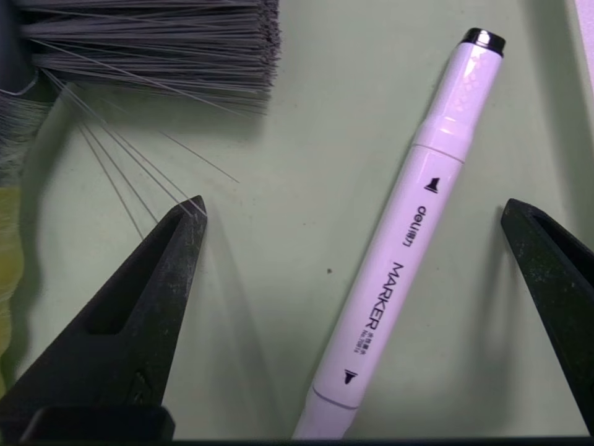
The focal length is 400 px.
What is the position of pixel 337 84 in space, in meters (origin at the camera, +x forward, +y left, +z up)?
(0.124, -0.013, 0.043)

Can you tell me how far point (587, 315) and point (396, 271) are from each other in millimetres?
47

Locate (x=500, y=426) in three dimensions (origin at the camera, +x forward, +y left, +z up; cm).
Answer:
(13.1, -7.0, -7.0)

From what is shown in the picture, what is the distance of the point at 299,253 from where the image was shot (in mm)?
131

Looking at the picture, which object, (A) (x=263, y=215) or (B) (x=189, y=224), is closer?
(B) (x=189, y=224)

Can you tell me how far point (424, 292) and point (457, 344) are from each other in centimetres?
2.1

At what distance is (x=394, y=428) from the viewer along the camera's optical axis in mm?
135

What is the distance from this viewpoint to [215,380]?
140mm

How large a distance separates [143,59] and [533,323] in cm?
14.0

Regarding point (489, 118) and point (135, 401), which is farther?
point (489, 118)

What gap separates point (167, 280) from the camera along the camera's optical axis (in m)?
0.09

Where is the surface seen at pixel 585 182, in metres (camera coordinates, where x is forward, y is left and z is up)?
(0.118, -0.091, 0.013)

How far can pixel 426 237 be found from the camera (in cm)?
11.2

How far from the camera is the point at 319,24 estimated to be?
0.403 ft

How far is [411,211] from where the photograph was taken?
0.362 ft

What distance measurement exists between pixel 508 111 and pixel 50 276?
0.529ft

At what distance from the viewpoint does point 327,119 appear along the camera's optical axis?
0.13 m

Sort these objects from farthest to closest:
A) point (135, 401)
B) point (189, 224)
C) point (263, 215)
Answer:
point (263, 215) > point (189, 224) > point (135, 401)

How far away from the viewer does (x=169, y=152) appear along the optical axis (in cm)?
13.3

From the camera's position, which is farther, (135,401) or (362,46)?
(362,46)

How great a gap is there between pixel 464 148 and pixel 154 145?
0.10 metres

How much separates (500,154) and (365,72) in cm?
4.9

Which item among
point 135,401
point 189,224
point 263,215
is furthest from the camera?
point 263,215
